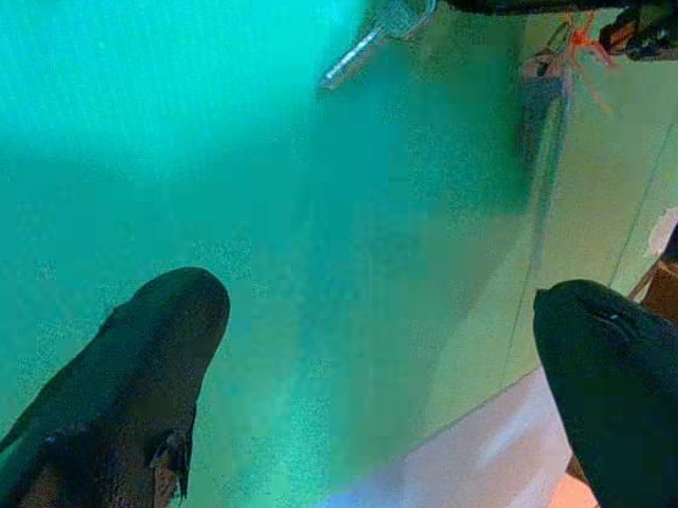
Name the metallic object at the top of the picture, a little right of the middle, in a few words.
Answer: A silver key
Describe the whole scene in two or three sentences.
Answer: Two dark gripper fingers reach in from the lower left and lower right in front of a smooth surface that shades from bright teal to yellowish green. A silver key is near the top, and a small metallic item with orange-red strands is near the top right. A pale, whitish surface shows along the lower right.
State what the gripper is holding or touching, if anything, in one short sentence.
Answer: The gripper does not appear to be holding anything between its two dark fingers.
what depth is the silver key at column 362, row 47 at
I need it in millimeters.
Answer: 158 mm
